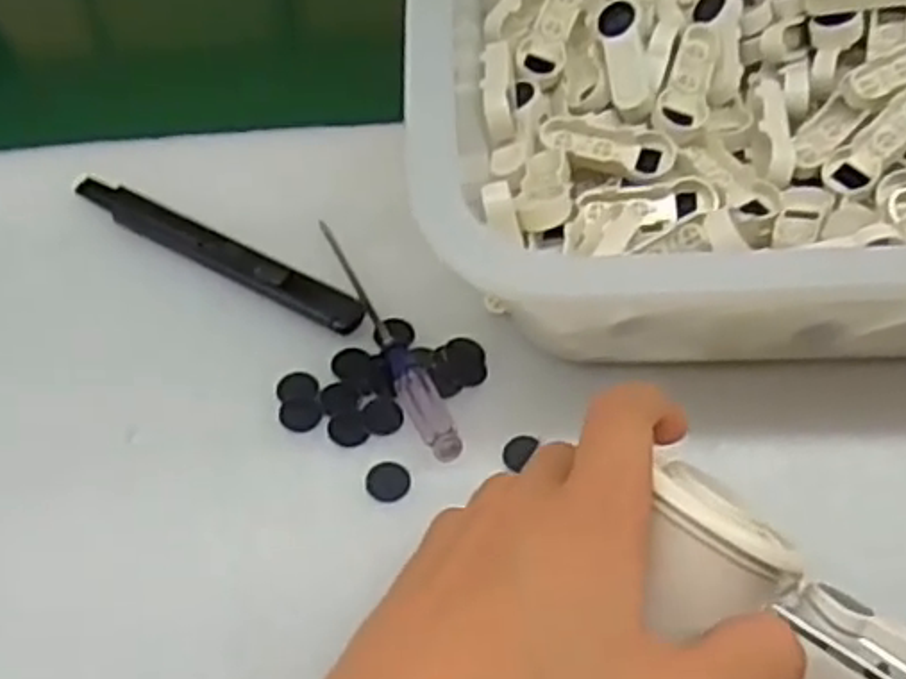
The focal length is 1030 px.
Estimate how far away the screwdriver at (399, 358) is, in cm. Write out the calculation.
Edges: (320, 221), (451, 462)
Real size parallel to the image plane ≈ 10.0 cm
Apparent size = √((451 - 320)² + (462 - 221)²) = 274 px
Distance = focal length · real size / apparent size = 1030 · 10.0 / 274 = 37.6 cm
